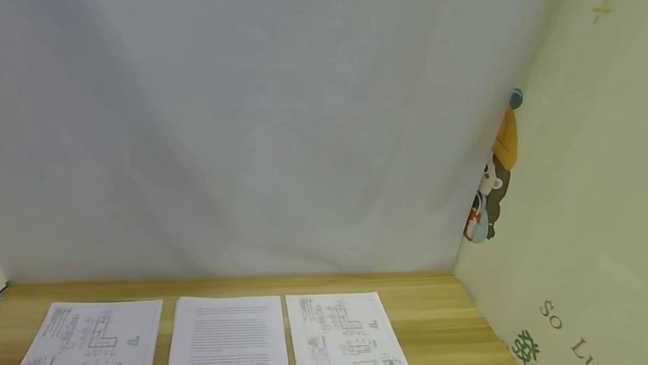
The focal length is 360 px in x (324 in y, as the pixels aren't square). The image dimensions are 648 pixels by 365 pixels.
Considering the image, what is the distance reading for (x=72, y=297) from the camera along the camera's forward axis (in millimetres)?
683

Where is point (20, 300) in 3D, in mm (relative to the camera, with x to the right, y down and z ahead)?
(-608, 261, 654)

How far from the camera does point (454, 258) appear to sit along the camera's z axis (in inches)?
36.52

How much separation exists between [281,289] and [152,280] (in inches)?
10.69

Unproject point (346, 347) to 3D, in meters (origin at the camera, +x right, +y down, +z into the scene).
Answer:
(0.044, 0.352, 0.684)

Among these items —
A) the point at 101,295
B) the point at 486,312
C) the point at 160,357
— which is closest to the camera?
the point at 160,357

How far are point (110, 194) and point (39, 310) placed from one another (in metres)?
0.30

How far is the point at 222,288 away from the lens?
2.406 feet

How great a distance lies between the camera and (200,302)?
0.72 metres

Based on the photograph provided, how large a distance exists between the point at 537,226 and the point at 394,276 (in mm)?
327

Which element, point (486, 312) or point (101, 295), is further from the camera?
point (486, 312)

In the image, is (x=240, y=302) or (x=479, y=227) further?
(x=479, y=227)

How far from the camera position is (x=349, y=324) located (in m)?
0.74

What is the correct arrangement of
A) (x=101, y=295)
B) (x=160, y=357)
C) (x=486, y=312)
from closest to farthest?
(x=160, y=357) → (x=101, y=295) → (x=486, y=312)

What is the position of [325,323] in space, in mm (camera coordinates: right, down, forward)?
(3, 321, 729)

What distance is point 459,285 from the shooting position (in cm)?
89.0

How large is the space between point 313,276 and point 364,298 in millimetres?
127

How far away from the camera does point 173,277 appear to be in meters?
0.70

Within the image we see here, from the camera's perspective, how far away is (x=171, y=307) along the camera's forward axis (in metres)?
0.69

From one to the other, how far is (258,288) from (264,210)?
0.665ft

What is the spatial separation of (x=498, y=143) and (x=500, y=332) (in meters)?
0.43

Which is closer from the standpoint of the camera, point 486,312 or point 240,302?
point 240,302

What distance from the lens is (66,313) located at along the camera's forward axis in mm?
645
